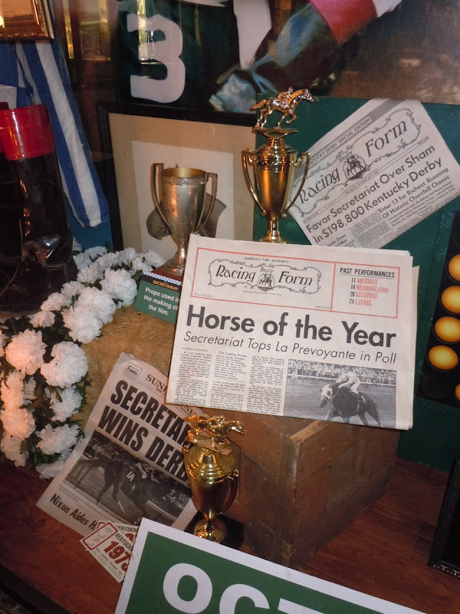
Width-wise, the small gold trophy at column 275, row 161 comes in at 0.12 m.
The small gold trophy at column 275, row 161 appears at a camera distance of 1.37 m.
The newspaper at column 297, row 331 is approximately 0.37 m in width.
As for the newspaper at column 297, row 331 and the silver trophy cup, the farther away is the silver trophy cup.
